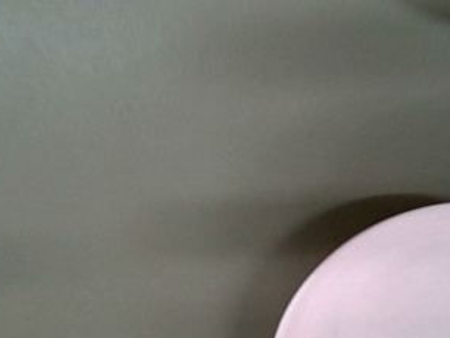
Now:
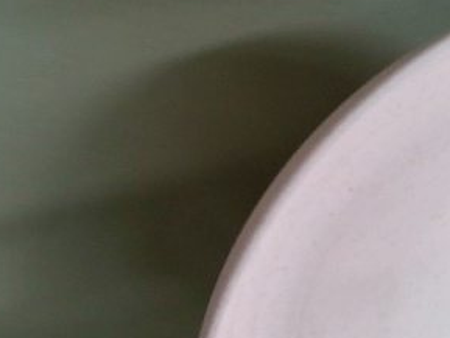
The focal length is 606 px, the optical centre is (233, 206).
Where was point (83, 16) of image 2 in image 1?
out of view
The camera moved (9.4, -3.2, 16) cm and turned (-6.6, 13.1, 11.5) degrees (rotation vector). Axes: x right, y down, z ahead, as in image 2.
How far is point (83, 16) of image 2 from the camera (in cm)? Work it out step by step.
Match in image 1: out of view, so can't triangulate
Estimated depth ≈ 17.8 cm
